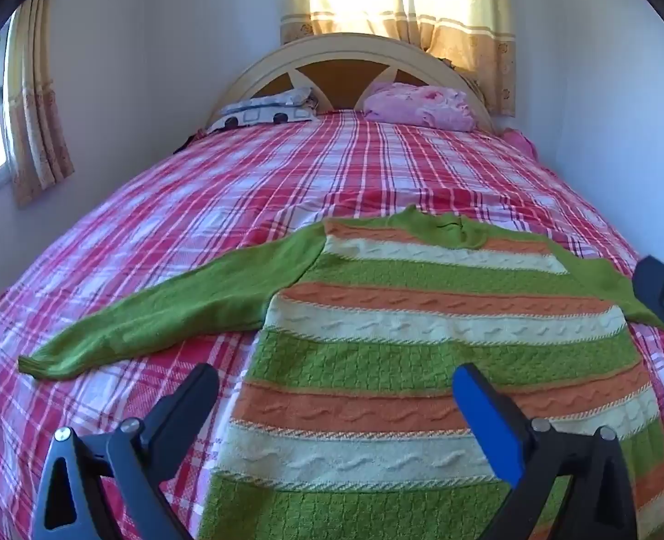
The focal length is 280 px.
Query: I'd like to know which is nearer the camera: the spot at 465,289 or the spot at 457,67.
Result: spot at 465,289
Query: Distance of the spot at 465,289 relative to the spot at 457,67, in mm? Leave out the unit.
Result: 1747
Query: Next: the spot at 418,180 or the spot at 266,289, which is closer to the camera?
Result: spot at 266,289
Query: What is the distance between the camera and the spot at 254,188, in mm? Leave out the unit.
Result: 535
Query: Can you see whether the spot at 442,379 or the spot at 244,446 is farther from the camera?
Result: spot at 442,379
